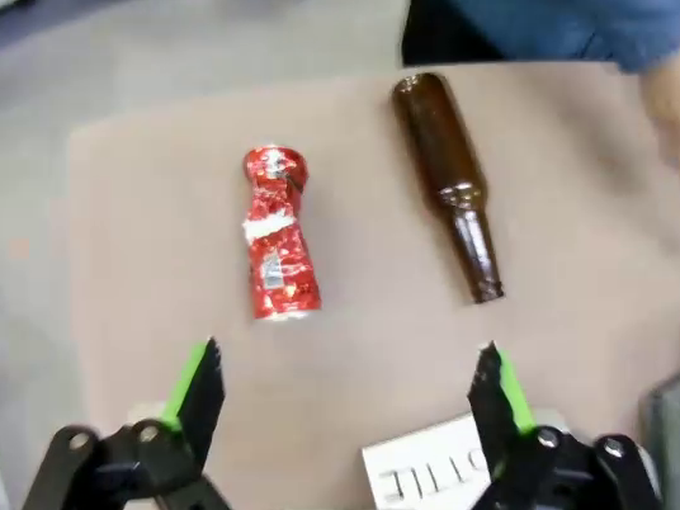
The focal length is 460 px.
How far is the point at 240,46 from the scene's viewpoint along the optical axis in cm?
132.6

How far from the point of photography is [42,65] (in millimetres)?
1278

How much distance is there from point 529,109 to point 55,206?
50.52 inches

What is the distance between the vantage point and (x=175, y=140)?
0.391 meters

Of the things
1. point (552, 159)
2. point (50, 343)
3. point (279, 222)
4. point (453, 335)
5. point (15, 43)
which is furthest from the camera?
point (15, 43)

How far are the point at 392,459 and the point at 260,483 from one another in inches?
4.28

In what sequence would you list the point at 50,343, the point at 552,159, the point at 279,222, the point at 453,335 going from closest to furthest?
the point at 279,222
the point at 453,335
the point at 552,159
the point at 50,343

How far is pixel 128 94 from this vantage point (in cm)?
127.0

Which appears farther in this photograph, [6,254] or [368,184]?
[6,254]

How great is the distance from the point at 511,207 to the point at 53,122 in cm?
141.4

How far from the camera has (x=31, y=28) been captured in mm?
1309

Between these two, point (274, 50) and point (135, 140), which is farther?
point (274, 50)

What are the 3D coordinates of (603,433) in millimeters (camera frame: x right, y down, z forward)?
(247, 166, 359)

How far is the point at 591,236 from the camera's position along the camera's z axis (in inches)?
15.62

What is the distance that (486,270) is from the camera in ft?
1.137

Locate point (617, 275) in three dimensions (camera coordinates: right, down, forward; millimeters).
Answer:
(269, 21, 390)

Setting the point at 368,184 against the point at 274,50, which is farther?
the point at 274,50

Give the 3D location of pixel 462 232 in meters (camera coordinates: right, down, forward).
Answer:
(0.096, -0.017, 0.351)

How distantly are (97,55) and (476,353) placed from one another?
4.959 ft

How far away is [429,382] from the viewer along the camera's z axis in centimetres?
36.1

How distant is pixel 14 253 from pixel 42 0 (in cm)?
103.4

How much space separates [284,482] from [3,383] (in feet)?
3.935

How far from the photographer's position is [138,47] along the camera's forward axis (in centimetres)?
130.8
